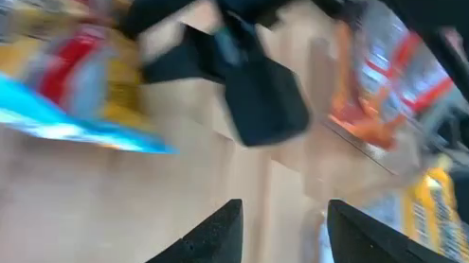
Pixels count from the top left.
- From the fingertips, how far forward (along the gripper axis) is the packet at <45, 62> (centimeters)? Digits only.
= 6.2
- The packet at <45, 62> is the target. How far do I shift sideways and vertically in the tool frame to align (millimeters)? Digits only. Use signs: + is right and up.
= -116, 49
